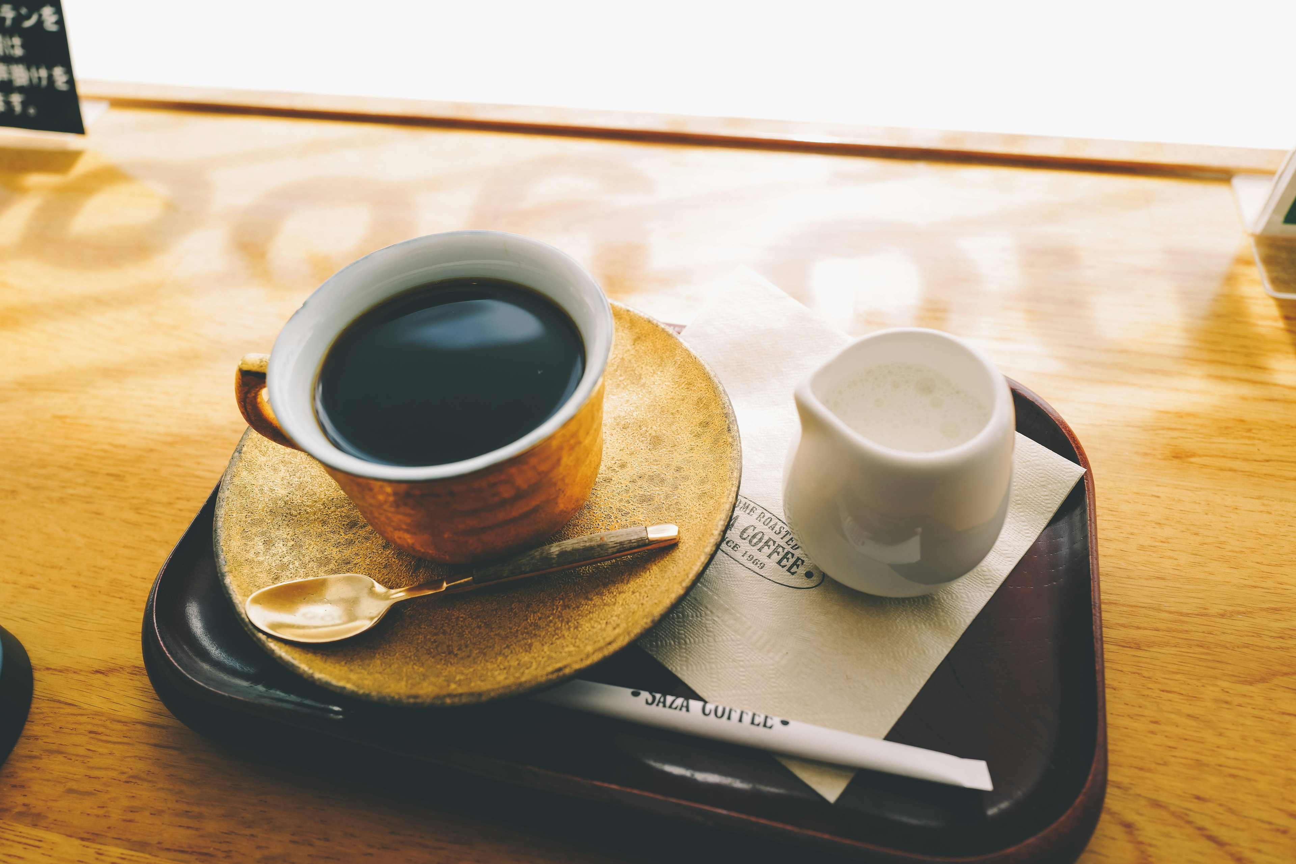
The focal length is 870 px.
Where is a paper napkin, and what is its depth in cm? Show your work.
Pixel: (819, 619)
Edge pixels: (765, 281), (839, 794)
Span in the image = sqrt((839 - 765)^2 + (794 - 281)^2) = 518 px
Actual span ≈ 14.5 cm
Depth = focal length * actual span / span in the image = 870 * 14.5 / 518 = 24.4 cm
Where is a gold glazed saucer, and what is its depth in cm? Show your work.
Pixel: (504, 618)
Edge pixels: (244, 626), (737, 470)
Span in the image = sqrt((737 - 244)^2 + (626 - 470)^2) = 517 px
Actual span ≈ 14.2 cm
Depth = focal length * actual span / span in the image = 870 * 14.2 / 517 = 23.9 cm
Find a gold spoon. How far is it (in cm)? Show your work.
Pixel: (373, 603)
Edge pixels: (253, 622), (677, 533)
Span in the image = sqrt((677 - 253)^2 + (622 - 533)^2) = 433 px
Actual span ≈ 11.3 cm
Depth = focal length * actual span / span in the image = 870 * 11.3 / 433 = 22.7 cm
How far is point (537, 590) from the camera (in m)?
0.23
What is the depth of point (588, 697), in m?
0.23
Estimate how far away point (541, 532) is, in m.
0.24
